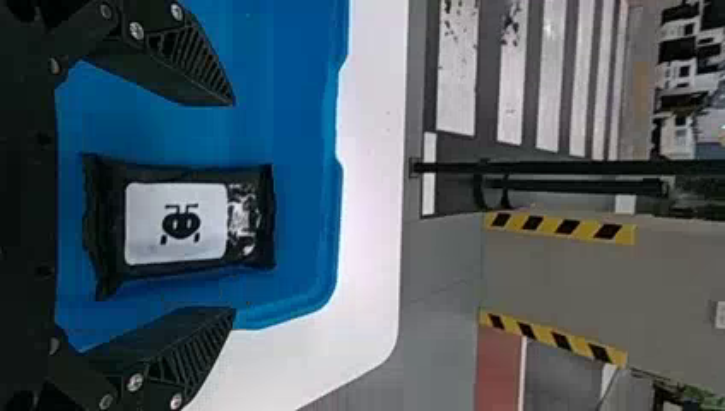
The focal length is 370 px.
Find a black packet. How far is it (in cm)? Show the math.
Position in the image: (180, 220)
Endpoints: (84, 227), (274, 224)
Span in the image = sqrt((274 - 84)^2 + (227 - 224)^2) = 190 px
Real span ≈ 12.8 cm
Depth = focal length * real span / span in the image = 370 * 12.8 / 190 = 24.9 cm
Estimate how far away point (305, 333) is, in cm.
38.6
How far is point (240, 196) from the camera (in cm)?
28.7
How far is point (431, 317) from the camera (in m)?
1.939
